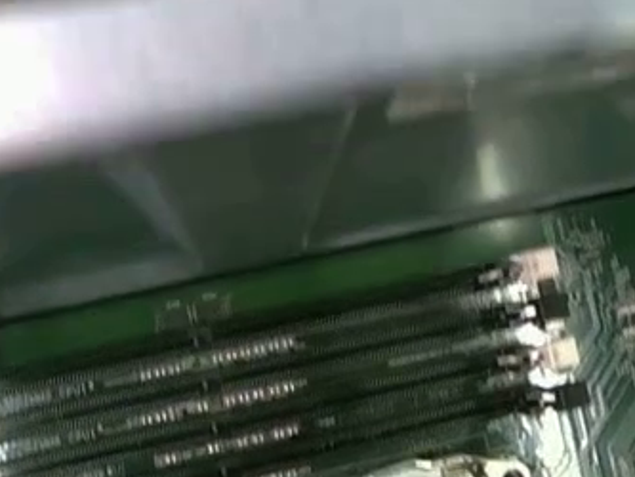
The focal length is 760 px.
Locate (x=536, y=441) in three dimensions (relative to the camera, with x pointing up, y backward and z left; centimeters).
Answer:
(-5.0, -18.1, -5.4)

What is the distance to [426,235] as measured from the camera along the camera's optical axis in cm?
17.8

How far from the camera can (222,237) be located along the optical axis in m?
0.139

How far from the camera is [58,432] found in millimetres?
171

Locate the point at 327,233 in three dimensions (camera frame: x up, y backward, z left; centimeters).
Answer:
(0.1, -16.0, -0.2)

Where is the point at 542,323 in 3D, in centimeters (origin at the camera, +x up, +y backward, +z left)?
(-1.9, -17.0, -5.1)

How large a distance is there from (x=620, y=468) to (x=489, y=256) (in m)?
0.062

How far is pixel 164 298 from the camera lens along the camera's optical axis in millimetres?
178

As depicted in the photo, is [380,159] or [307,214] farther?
[307,214]

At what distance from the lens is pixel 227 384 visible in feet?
0.577

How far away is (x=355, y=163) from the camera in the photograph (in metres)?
0.101

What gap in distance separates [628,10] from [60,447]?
165mm

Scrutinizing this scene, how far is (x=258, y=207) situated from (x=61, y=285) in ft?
0.229

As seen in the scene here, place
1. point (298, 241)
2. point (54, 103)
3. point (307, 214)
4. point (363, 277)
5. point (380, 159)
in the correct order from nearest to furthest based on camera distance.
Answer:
point (54, 103) < point (380, 159) < point (307, 214) < point (298, 241) < point (363, 277)

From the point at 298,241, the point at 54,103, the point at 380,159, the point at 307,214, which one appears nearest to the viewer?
the point at 54,103

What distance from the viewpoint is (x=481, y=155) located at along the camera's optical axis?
0.373 feet

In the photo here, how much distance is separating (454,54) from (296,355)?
148mm

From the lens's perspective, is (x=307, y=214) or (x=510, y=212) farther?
(x=510, y=212)

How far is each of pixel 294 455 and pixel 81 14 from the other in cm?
15.4

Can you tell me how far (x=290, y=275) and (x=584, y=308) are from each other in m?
0.074

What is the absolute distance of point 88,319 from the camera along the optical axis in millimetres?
176

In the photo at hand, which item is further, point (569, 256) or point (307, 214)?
point (569, 256)

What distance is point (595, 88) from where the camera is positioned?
0.292 feet
